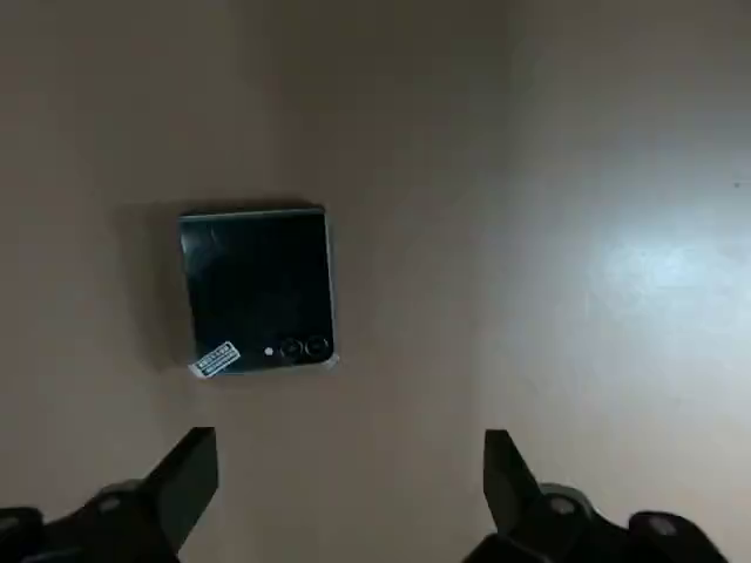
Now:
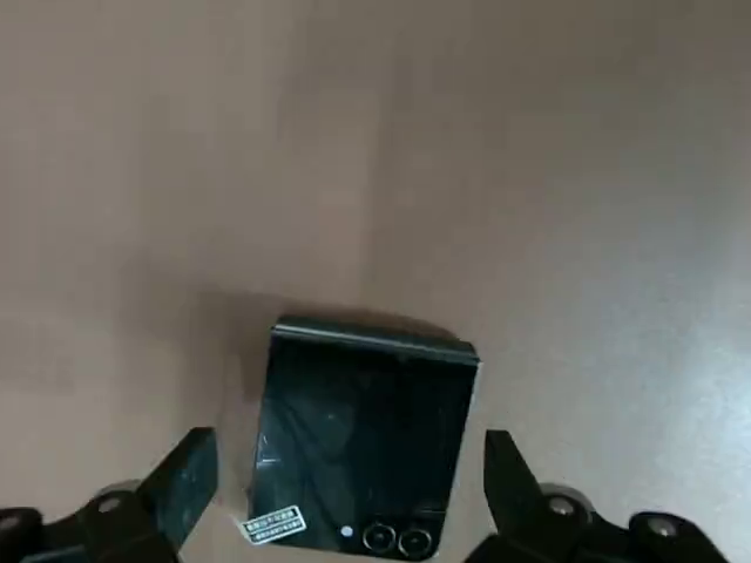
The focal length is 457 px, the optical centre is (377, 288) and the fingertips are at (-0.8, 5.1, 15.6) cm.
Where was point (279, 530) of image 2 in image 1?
[222, 362]
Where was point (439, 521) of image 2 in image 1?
[329, 326]
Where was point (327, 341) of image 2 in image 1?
[221, 219]
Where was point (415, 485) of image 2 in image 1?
[305, 305]
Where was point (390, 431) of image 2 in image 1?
[278, 271]
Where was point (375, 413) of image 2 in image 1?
[264, 261]
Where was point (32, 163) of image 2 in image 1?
out of view
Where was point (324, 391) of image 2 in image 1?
[225, 252]
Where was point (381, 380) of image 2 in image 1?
[263, 237]
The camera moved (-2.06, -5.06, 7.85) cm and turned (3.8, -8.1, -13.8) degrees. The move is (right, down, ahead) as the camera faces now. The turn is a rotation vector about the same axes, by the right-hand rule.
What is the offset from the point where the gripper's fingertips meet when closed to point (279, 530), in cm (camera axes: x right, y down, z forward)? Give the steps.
Same point in image 1: (222, 362)
Lens distortion: small
With the camera's turn undone = (222, 362) rotated by (-3.8, 8.1, 13.8) degrees = (273, 359)
Disparity in y = 359 - 530 = -171 px
Pixels from centre = 359 - 288 = 71 px
Depth = (focal length * move down - pixels from centre * move ahead) / disparity = (457 * (-5.06) - 71 * 7.85) / (-171) = (-2312.42 - 557.35) / (-171) = -2869.77 / (-171) = 16.8 cm
Right of the camera = (x - centre x) * depth / focal length = (279 - 377) * 16.8 / 457 = -3.6 cm
Down from the camera = (y - centre y) * depth / focal length = (530 - 288) * 16.8 / 457 = 8.9 cm
From the fingertips = (right, down, depth) - fingertips = (-3.6, 8.9, 16.8) - (-0.8, 5.1, 15.6) = (-2.8, 3.8, 1.2) cm
If I closed now, would that point be between the fingertips? no
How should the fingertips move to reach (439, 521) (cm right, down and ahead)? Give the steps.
Same point in image 1: (329, 326)
Lens distortion: small
With the camera's turn undone = (329, 326) rotated by (-3.8, 8.1, 13.8) degrees = (382, 351)
Disparity in y = 351 - 521 = -170 px
Pixels from centre = 351 - 288 = 63 px
Depth = (focal length * move down - pixels from centre * move ahead) / disparity = (457 * (-5.06) - 63 * 7.85) / (-170) = (-2312.42 - 494.55) / (-170) = -2806.97 / (-170) = 16.5 cm
Right of the camera = (x - centre x) * depth / focal length = (439 - 377) * 16.5 / 457 = 2.2 cm
Down from the camera = (y - centre y) * depth / focal length = (521 - 288) * 16.5 / 457 = 8.4 cm
From the fingertips = (right, down, depth) - fingertips = (2.2, 8.4, 16.5) - (-0.8, 5.1, 15.6) = (3.0, 3.3, 0.9) cm
If I closed now, would that point be between the fingertips? no
